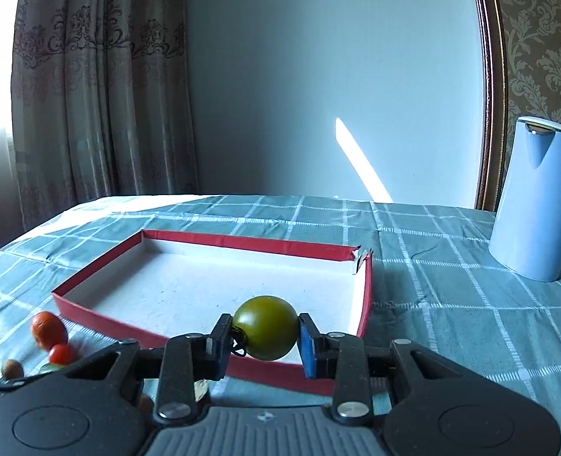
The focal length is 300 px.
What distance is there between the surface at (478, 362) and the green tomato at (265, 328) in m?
They're about 0.221 m apart.
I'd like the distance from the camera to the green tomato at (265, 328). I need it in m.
Looks like 0.125 m.
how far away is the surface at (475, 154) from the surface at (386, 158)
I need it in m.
Straight line: 0.331 m.
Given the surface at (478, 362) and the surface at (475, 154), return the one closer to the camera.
Going with the surface at (478, 362).
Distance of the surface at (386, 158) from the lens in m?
It's about 1.037 m away.
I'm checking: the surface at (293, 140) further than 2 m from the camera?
no
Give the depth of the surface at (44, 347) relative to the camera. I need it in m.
0.206 m, roughly.
